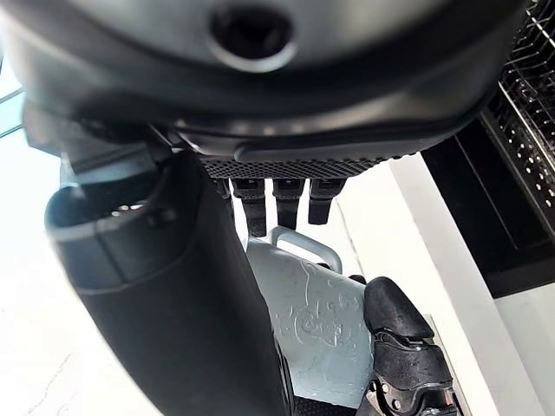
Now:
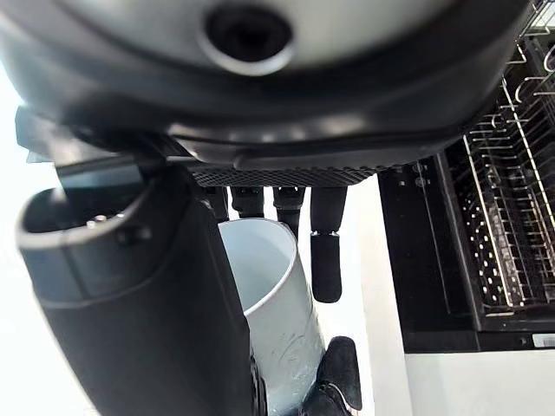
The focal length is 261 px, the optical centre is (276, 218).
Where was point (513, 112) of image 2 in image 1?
[537, 26]
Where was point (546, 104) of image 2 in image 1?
out of view
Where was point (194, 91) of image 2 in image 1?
on the gripper
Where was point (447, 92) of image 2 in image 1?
on the gripper
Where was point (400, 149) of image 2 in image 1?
on the gripper
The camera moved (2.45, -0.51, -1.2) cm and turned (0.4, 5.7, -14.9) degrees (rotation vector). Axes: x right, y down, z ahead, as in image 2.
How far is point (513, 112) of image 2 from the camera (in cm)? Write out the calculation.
Match in image 1: (537, 26)
Lens distortion: too large to triangulate
Depth: about 50.0 cm
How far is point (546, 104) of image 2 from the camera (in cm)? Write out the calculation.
Match in image 1: out of view, so can't triangulate
Depth: about 48.0 cm
